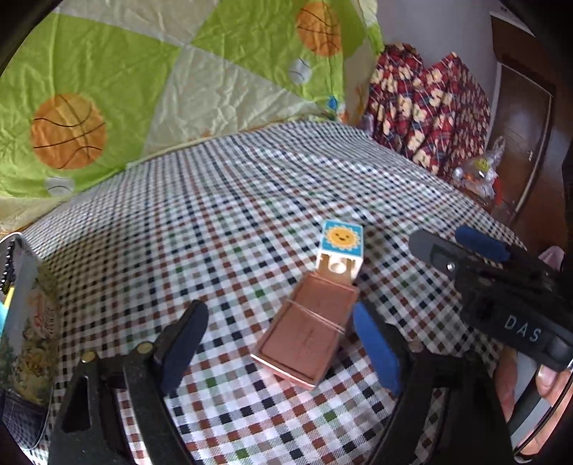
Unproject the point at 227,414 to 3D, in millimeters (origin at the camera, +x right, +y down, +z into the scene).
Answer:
(-31, 100, 97)

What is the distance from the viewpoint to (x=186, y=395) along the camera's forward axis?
10.3 centimetres

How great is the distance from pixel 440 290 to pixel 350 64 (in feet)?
1.991

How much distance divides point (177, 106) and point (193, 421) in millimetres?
442

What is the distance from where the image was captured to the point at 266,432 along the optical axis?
9.0 cm

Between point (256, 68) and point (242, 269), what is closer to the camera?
point (242, 269)

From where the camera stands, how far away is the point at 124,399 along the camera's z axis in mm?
91

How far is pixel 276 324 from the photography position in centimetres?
12.6

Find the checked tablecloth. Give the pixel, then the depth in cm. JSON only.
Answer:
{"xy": [222, 222], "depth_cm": 21.9}

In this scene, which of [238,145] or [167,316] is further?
[238,145]

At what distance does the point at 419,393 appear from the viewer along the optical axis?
0.043 m

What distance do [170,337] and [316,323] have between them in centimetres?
8.4

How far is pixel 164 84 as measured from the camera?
26.6 cm

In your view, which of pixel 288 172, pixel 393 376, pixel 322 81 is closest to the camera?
pixel 393 376

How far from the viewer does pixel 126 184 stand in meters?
0.292

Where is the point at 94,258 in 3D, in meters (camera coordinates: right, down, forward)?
(-0.209, 0.016, 0.181)

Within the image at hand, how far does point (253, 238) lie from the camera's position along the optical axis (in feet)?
0.663

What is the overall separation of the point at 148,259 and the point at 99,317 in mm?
75
